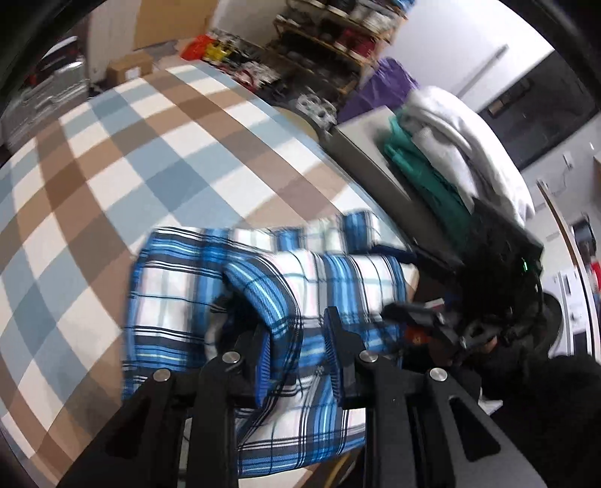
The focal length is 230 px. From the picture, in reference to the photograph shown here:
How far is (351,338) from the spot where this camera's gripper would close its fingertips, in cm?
4.7

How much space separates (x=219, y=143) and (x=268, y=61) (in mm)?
1298

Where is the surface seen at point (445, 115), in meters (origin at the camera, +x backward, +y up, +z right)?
(-0.285, 0.243, 0.250)

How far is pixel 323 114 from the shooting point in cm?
98.8

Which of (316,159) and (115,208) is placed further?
(316,159)

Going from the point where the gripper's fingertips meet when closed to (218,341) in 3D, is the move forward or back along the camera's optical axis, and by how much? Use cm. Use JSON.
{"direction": "forward", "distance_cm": 4.5}

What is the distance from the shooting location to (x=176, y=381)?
63mm

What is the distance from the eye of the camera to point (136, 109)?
25.6 centimetres

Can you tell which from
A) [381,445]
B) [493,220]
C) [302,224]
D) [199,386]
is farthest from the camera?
[302,224]

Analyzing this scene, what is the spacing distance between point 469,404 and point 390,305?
0.427ft

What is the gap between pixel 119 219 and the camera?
0.667 ft

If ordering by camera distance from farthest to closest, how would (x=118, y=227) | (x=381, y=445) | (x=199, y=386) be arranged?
1. (x=118, y=227)
2. (x=199, y=386)
3. (x=381, y=445)

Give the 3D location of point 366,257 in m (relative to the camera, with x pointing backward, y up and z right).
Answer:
(-0.234, -0.002, 0.069)

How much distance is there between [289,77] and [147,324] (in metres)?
1.450

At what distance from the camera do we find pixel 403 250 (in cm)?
23.9

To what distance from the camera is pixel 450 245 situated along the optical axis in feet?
1.263

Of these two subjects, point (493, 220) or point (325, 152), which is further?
point (325, 152)

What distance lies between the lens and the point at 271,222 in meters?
0.291

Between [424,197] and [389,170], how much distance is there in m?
0.083

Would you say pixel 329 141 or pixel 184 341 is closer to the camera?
pixel 184 341

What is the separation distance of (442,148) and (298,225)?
275 millimetres

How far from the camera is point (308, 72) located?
1015 millimetres

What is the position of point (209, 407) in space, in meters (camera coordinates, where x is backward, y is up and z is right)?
(-0.053, -0.044, -0.026)

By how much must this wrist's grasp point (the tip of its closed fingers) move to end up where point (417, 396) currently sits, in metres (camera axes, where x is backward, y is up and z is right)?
(0.070, -0.013, 0.040)

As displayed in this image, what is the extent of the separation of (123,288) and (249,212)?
0.581 ft

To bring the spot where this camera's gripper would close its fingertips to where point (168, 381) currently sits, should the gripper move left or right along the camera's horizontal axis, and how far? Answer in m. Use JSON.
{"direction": "left", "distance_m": 0.043}

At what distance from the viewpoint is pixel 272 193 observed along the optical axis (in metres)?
0.310
